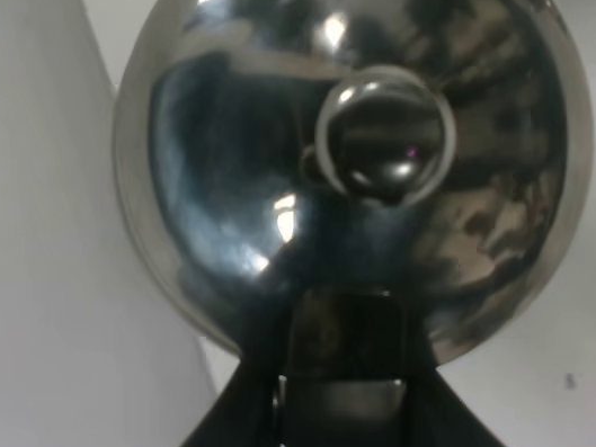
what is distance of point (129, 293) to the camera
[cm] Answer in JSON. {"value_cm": 39.9}
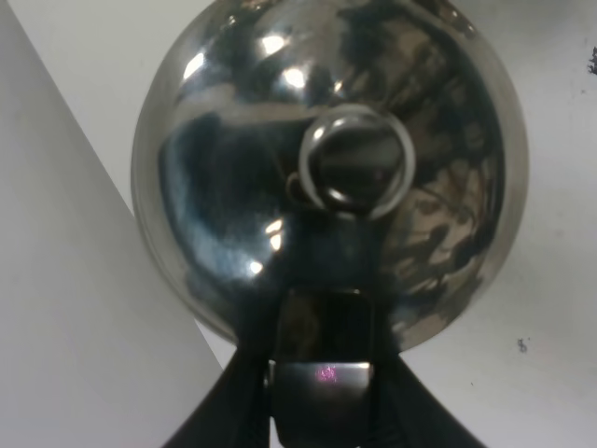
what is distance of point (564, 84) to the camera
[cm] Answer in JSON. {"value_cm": 16.6}
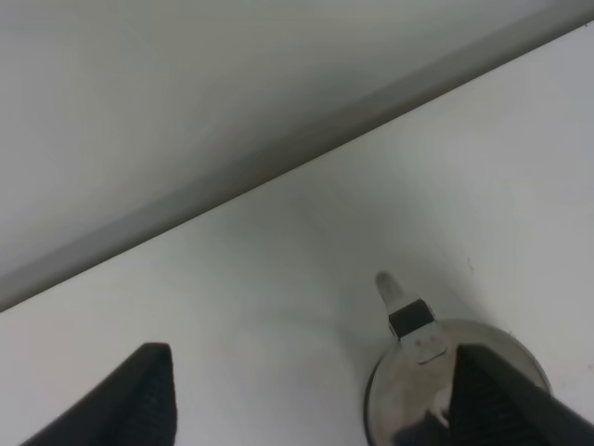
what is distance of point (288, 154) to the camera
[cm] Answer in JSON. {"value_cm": 46.1}
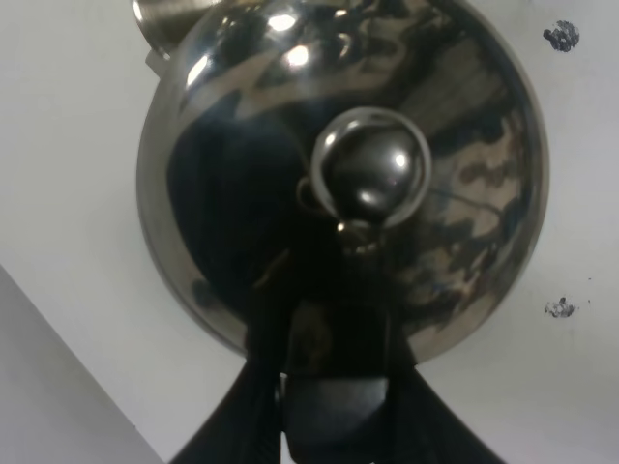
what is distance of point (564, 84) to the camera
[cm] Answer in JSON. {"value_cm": 18.3}
